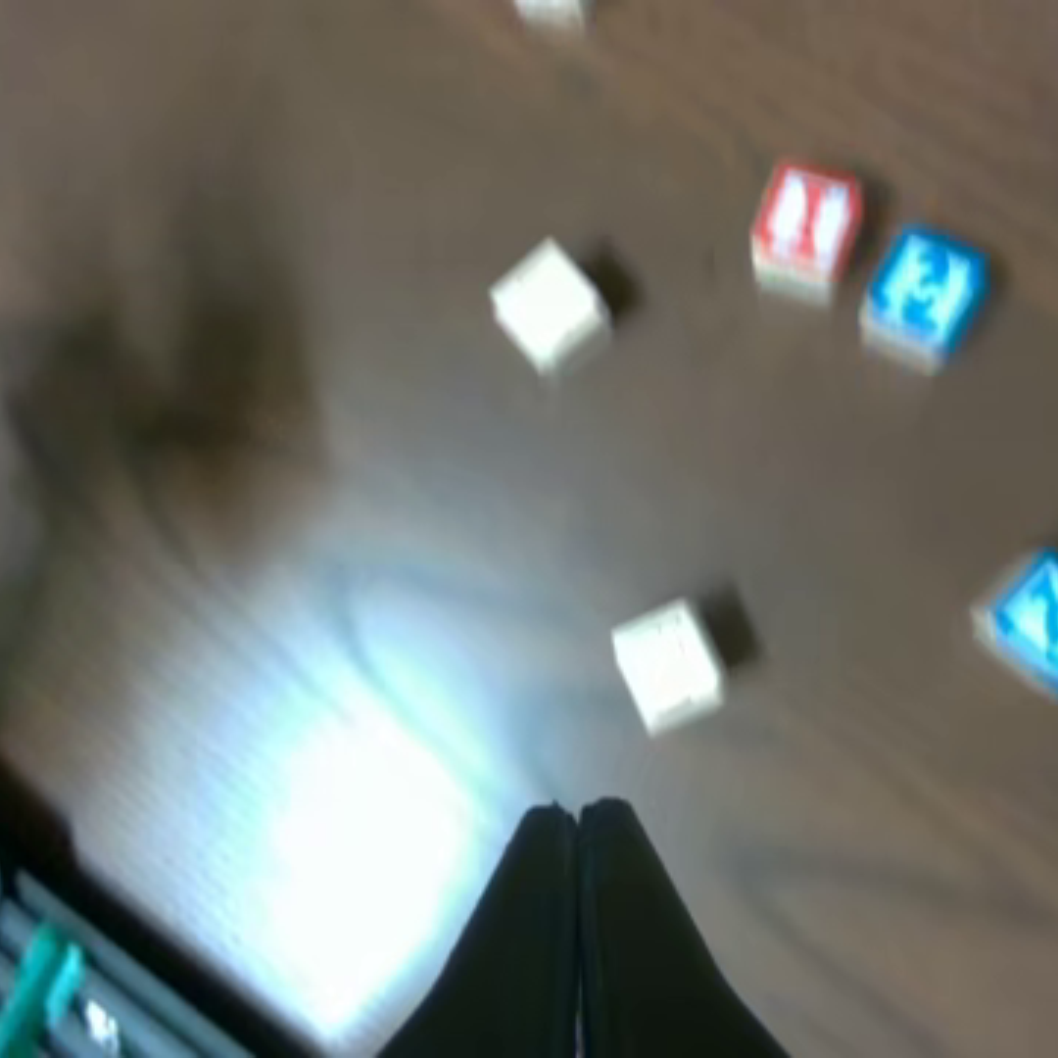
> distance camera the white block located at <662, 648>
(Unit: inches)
13 in
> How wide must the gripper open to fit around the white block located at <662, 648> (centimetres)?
3 cm
